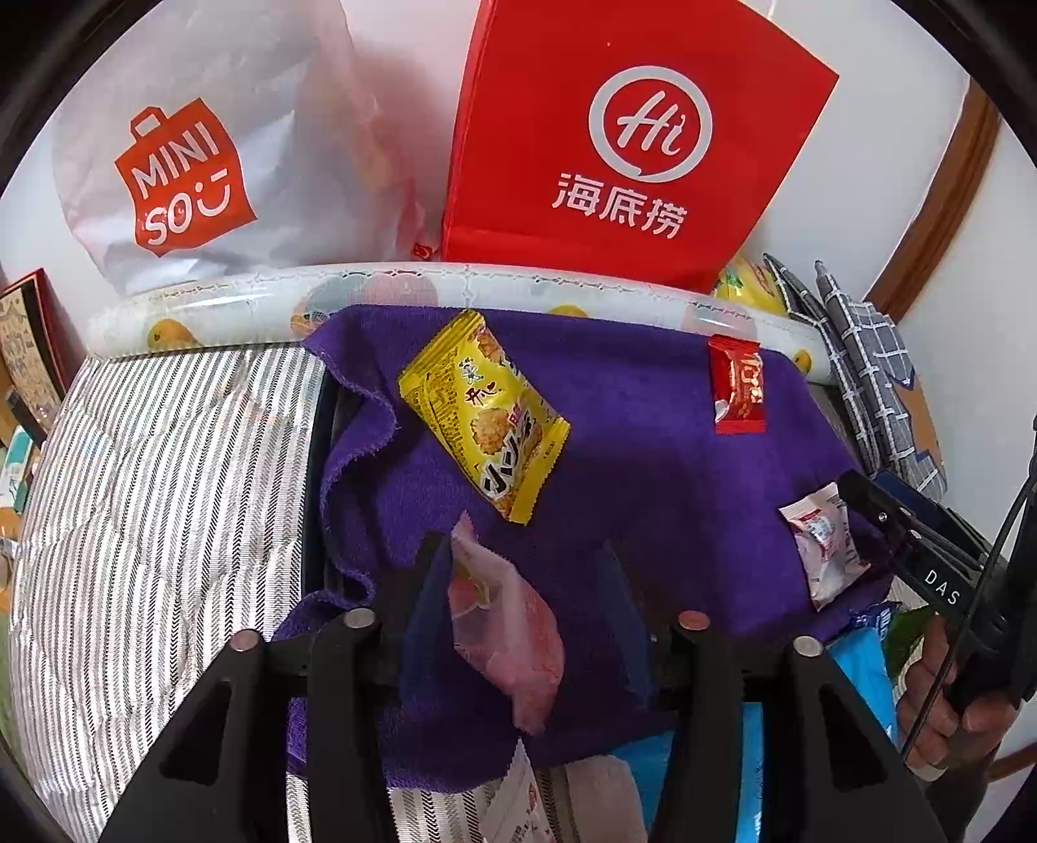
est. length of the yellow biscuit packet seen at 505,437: 0.082 m.
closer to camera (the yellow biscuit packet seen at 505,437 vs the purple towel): The yellow biscuit packet.
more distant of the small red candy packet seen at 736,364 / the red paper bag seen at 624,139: The small red candy packet.
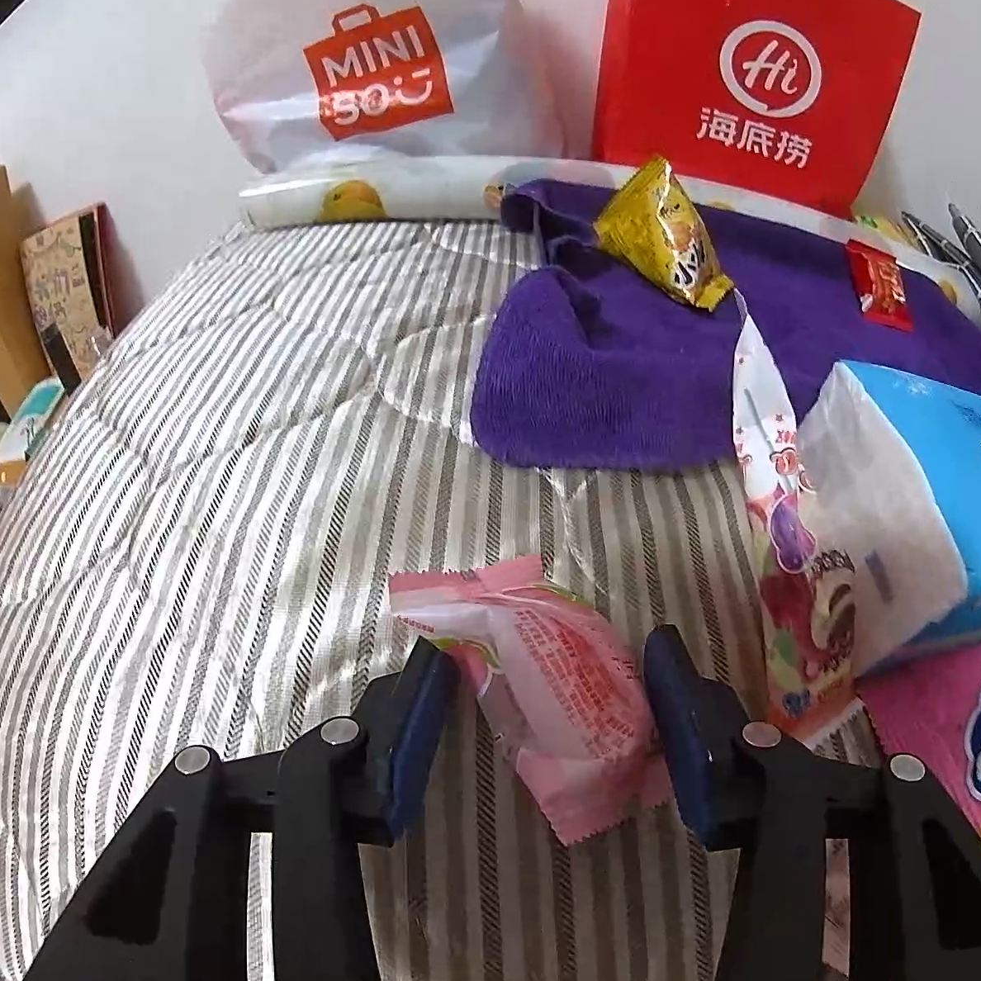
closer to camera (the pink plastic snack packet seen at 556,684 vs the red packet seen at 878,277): The pink plastic snack packet.
